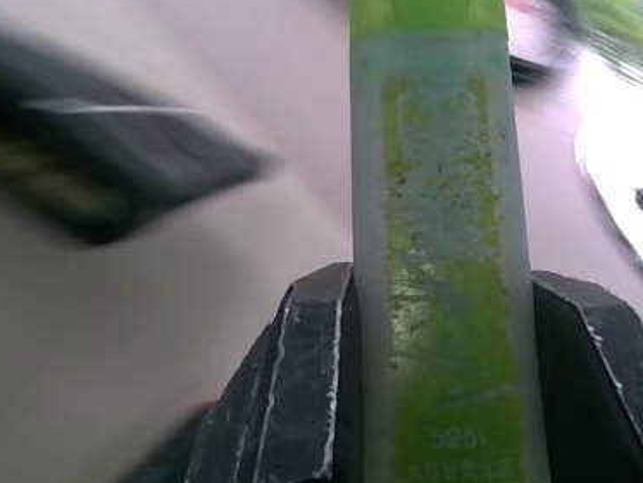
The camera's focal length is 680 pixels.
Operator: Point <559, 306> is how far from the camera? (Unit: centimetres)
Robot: Point <559, 306> sits about 8.0 centimetres away.
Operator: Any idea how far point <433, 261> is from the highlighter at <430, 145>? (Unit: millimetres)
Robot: It's about 17 millimetres.
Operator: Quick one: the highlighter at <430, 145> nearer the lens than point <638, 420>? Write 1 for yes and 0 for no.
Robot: 0
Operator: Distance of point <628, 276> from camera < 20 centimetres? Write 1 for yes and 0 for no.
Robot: 0
